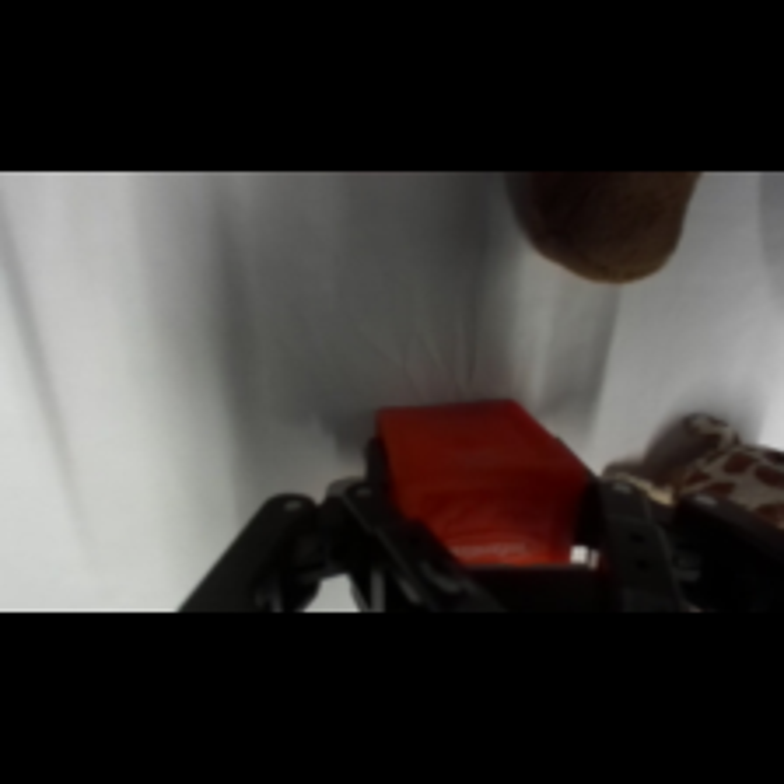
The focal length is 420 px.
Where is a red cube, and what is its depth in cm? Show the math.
Location: (474, 470)
Edges: (390, 483), (586, 483)
Apparent size = 586 − 390 = 196 px
True size ≈ 5.4 cm
Distance = focal length × true size / apparent size = 420 × 5.4 / 196 = 11.6 cm
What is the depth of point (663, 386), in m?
0.17
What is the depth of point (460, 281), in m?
0.15
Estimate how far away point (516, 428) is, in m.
0.14
